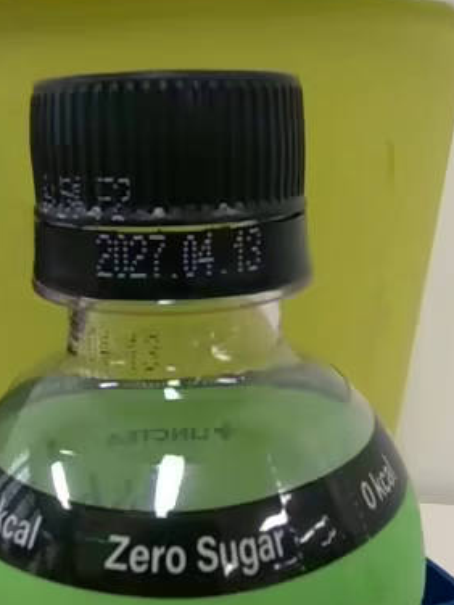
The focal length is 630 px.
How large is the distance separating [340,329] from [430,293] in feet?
0.584

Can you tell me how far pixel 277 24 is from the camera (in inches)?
4.86

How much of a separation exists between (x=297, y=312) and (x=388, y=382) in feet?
0.184

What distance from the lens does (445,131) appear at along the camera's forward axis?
0.174 meters

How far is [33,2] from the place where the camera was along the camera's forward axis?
11.7 cm

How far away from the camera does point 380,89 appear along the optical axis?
0.464ft

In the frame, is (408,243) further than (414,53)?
Yes

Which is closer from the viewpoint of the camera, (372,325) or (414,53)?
(414,53)

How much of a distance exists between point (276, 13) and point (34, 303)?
8.0 centimetres

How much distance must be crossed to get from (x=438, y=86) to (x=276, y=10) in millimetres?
56

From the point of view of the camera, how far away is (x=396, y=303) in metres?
0.182

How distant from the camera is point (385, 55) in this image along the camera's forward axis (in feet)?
0.454

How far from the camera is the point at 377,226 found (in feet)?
0.522

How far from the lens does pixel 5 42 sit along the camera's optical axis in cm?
12.1

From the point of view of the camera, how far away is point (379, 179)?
0.153 metres

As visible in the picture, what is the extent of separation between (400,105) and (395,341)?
0.235 ft

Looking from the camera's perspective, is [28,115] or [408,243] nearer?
[28,115]

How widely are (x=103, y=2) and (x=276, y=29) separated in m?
0.033

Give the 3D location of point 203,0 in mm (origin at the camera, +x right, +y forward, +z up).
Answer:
(-4, 118, 56)

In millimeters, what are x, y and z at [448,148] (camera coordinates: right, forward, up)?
(63, 186, 44)

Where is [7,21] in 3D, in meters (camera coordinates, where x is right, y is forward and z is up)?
(-0.042, 0.119, 0.054)
